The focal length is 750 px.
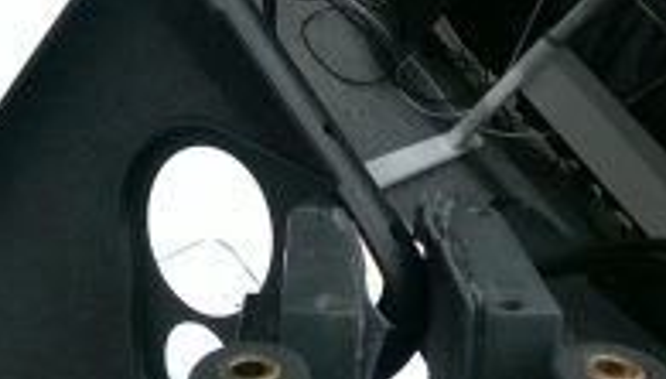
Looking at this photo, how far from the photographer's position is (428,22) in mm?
1791

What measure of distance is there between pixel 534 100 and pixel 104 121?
1.711 metres

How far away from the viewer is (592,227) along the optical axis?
2.047 meters

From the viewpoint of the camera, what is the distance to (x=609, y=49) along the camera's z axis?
1.772 meters

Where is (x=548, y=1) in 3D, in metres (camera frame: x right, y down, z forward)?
(0.524, -0.457, 1.825)

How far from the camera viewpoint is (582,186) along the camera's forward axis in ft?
6.943

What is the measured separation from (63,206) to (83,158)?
0.44 inches

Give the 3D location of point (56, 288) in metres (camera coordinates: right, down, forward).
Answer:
(-0.049, 0.018, 0.130)

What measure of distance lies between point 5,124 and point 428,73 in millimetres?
1997

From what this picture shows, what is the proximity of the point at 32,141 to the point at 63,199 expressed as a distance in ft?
0.036

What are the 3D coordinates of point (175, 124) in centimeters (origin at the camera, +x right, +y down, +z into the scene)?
(-2.2, -0.9, 10.4)

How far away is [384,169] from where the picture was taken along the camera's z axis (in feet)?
5.452

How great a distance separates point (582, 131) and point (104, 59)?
5.549 ft

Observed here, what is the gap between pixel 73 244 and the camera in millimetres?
125

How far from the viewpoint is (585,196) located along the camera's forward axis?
212.3 centimetres

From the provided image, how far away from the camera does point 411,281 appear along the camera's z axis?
0.309 ft

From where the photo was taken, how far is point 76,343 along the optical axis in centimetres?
13.0
